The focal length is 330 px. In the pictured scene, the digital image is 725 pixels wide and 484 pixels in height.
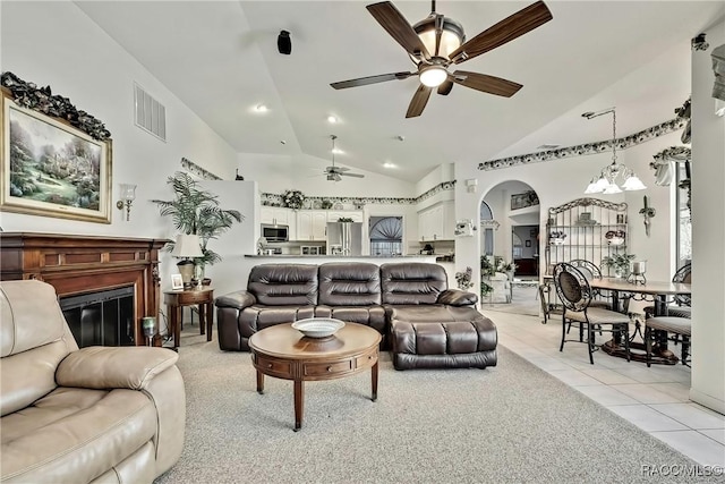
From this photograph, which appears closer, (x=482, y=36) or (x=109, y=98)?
(x=482, y=36)

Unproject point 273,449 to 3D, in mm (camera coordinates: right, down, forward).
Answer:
(-525, 1225, 1962)

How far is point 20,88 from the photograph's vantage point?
7.71 ft

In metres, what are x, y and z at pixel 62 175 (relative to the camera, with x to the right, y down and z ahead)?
(-2.51, -0.56, 2.78)

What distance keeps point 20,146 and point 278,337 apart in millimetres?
2308

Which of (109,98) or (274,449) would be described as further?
(109,98)

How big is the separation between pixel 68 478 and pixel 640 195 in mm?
7219

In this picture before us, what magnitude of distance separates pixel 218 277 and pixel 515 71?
188 inches

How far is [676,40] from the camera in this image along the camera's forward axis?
2857mm

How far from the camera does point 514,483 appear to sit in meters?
1.67

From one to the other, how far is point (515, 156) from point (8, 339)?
6869 millimetres

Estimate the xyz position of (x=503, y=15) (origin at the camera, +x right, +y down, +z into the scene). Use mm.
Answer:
(1165, -1872, 2744)

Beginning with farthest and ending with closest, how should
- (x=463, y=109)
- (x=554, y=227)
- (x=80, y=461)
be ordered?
(x=554, y=227), (x=463, y=109), (x=80, y=461)

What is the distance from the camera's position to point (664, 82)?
3.80 m

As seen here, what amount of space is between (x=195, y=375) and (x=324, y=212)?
5.67 meters

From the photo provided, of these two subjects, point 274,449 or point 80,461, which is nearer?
point 80,461

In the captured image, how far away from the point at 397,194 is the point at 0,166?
7.24 m

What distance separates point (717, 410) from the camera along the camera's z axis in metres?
2.40

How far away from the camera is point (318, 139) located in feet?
22.3

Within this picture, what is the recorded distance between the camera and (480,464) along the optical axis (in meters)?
1.82

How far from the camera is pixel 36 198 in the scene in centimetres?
254

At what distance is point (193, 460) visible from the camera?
1.85 m

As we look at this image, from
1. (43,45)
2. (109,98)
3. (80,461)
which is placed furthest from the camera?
(109,98)
